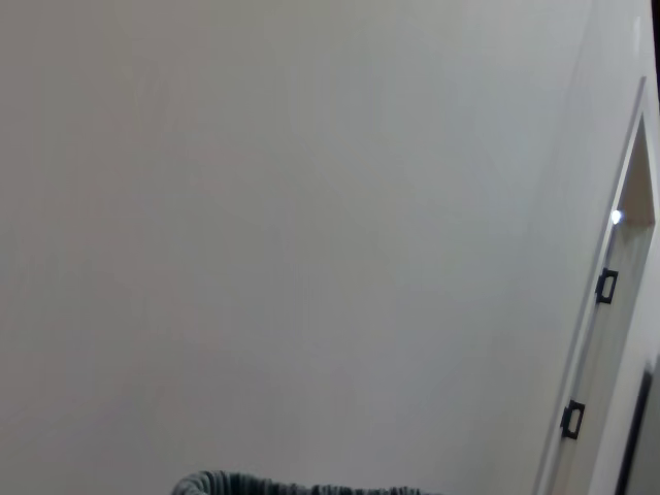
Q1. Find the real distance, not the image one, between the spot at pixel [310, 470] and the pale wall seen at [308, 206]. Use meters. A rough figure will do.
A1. approx 0.23 m

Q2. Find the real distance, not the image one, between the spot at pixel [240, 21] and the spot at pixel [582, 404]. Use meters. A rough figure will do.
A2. approx 2.82 m

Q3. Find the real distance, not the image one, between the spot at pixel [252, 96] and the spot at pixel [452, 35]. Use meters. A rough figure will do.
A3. approx 0.32 m

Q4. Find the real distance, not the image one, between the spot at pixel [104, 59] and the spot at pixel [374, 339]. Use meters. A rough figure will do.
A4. approx 0.38 m

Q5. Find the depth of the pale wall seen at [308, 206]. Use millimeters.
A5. 491 mm from the camera.

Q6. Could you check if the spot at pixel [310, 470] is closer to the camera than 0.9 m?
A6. yes

